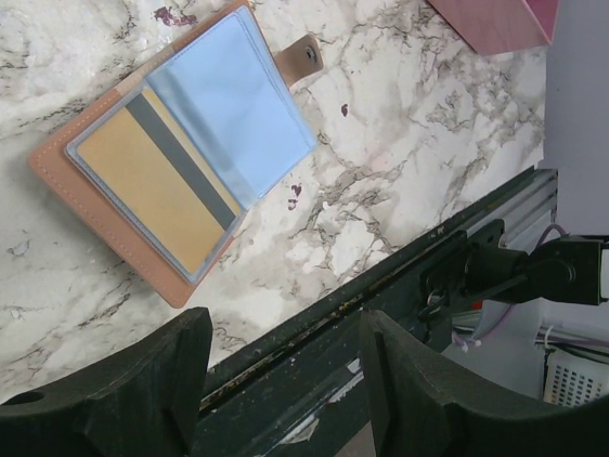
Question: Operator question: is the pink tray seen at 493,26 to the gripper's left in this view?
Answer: Nope

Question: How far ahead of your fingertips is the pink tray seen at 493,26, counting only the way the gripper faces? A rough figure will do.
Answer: Roughly 35 cm ahead of the tips.

